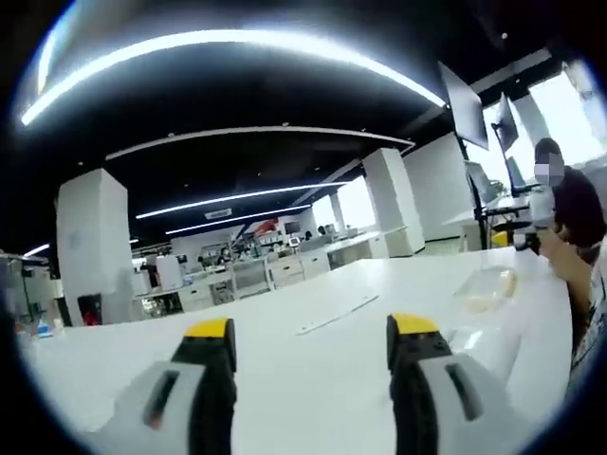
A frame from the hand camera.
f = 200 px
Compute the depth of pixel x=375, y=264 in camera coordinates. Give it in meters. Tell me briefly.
Maybe 1.05 m.
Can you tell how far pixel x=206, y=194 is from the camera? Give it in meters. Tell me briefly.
That's 4.05 m.
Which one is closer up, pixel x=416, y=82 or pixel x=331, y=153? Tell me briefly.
That's pixel x=416, y=82.
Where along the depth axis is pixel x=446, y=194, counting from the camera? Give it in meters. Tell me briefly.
I'd say 4.02 m.
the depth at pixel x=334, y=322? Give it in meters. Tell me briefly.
Pixel x=334, y=322 sits about 0.49 m away.
